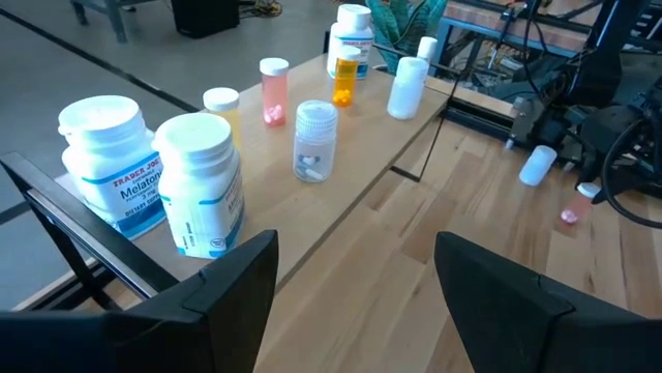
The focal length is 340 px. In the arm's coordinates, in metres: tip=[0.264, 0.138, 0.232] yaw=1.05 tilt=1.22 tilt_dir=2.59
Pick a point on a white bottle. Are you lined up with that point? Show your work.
White bottle: at (111, 161)
Going straight down, the gripper lands: below the image
Offset right in the image ~ -0.131 m
Offset up in the image ~ 0.080 m
Image right, in the arm's axes = (cos(yaw), sin(yaw)) = (cos(1.05), sin(1.05)) = (0.498, 0.867)
Image up, in the arm's axes = (-sin(yaw), cos(yaw)) = (-0.867, 0.498)
Move = offset right * image right + offset up * image up = -0.131 * (0.498, 0.867) + 0.080 * (-0.867, 0.498) = (-0.135, -0.074) m
Goal = tip + move = (0.264, 0.138) + (-0.135, -0.074) = (0.129, 0.064) m
Length of the move = sqrt((-0.135)**2 + (-0.074)**2) = 0.154 m
Lined up (within 0.02 m)? 0.154 >= 0.02, so no
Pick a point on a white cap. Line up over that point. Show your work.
White cap: at (274, 66)
Going straight down, the gripper lands: below the image
Offset right in the image ~ -0.063 m
Offset up in the image ~ 0.238 m
Image right, in the arm's axes = (cos(yaw), sin(yaw)) = (cos(1.05), sin(1.05)) = (0.498, 0.867)
Image up, in the arm's axes = (-sin(yaw), cos(yaw)) = (-0.867, 0.498)
Move = offset right * image right + offset up * image up = -0.063 * (0.498, 0.867) + 0.238 * (-0.867, 0.498) = (-0.238, 0.064) m
Goal = tip + move = (0.264, 0.138) + (-0.238, 0.064) = (0.026, 0.202) m
Length of the move = sqrt((-0.238)**2 + 0.064**2) = 0.246 m
Lined up already (within 0.02 m)? 0.246 >= 0.02, so no
